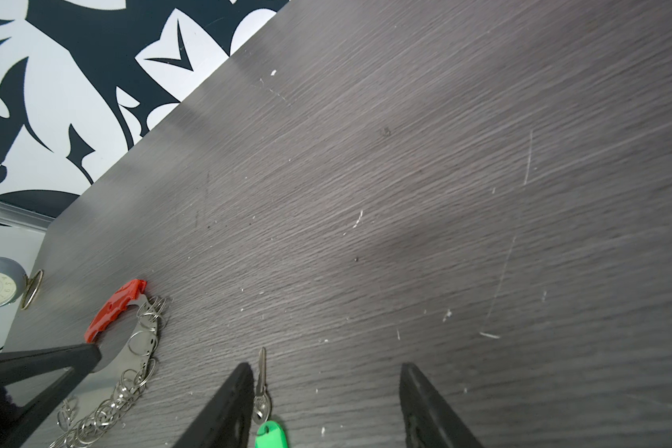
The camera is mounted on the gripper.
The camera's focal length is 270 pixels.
Q1. Would the lens need a longer focus distance for the red grip at pixel column 127, row 294 than for the green tag at pixel column 270, row 435?
A1. yes

Q2. If the gripper were directly over the red grip at pixel column 127, row 294 but should be over the green tag at pixel column 270, row 435, which way should it shift to correct the error, right or left?
A2. right

Q3. In pixel coordinates, is x of the green tag at pixel column 270, row 435 minus x of the red grip at pixel column 127, row 294 positive or negative?
A3. positive

